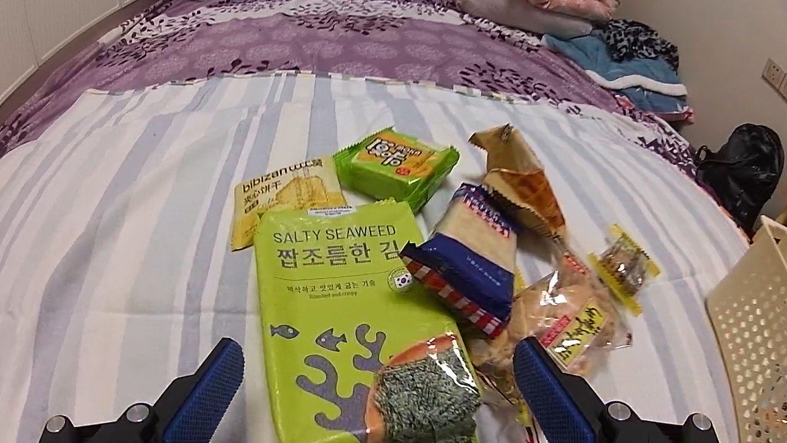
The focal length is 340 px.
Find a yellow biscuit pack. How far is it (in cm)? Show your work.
Pixel: (304, 185)
Endpoints: (233, 219), (338, 180)
Size in pixels = sqrt((338 - 233)^2 + (219 - 180)^2) = 112 px
Physical size: about 7.5 cm
Depth = focal length * physical size / size in pixels = 340 * 7.5 / 112 = 22.8 cm
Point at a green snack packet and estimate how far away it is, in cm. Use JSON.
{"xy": [352, 337], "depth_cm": 13.6}
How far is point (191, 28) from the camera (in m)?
0.689
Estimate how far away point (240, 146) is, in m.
0.275
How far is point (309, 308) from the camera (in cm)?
14.0
